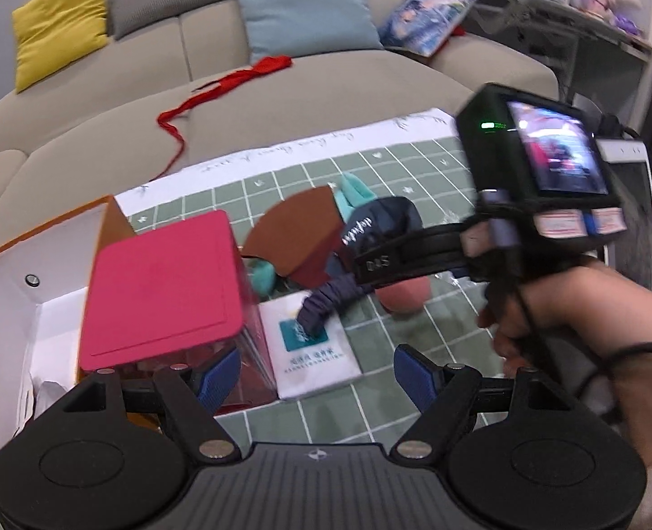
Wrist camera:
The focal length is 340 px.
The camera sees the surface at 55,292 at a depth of 13.4 inches.
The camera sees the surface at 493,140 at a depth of 5.0 inches.
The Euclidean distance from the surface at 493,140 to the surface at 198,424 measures 5.9 inches.
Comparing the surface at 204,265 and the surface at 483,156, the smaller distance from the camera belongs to the surface at 483,156.
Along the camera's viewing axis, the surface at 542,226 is 4.6 inches out.
